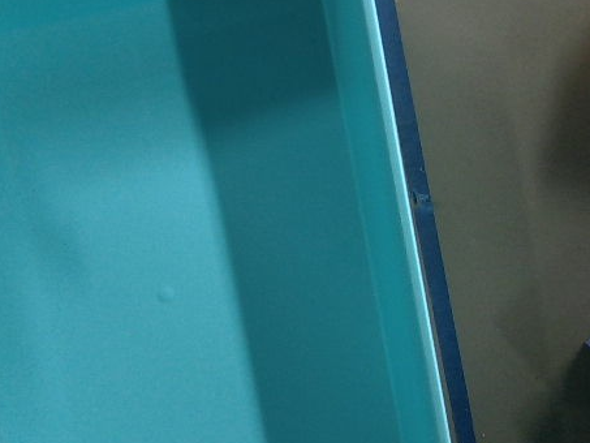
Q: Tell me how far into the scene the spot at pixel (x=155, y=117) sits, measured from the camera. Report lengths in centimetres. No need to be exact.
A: 32cm.
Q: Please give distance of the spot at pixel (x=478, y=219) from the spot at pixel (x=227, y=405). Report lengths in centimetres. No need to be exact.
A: 17cm.
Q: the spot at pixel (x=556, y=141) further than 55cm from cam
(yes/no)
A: No.
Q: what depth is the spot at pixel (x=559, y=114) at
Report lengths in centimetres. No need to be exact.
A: 31cm.
